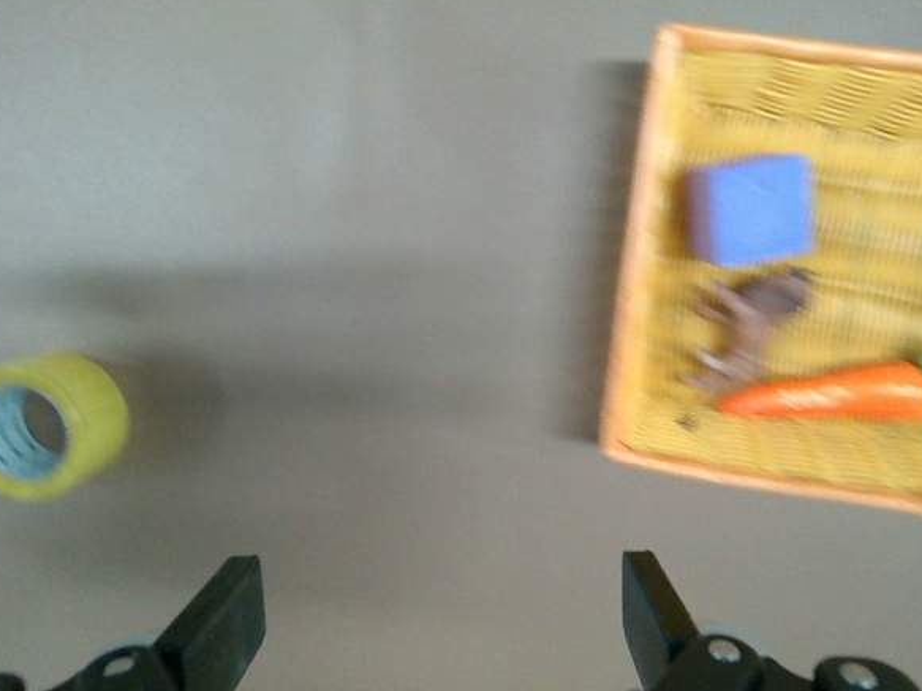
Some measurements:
The left/right gap between the gripper fingers and the tape measures 33.0 cm to the left.
Along the gripper's pointing direction, the tape lies ahead of the fingertips by 28.7 cm.
The left/right gap between the gripper fingers and the cube measures 18.2 cm to the right.
Projected onto the approach axis, the distance from the fingertips to the cube comes to 23.8 cm.
Only counting the approach direction, the yellow basket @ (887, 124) is forward of the fingertip plane by 27.4 cm.
Centering the tool tip on the yellow basket calls for a sideways translation of 29.0 cm to the right.
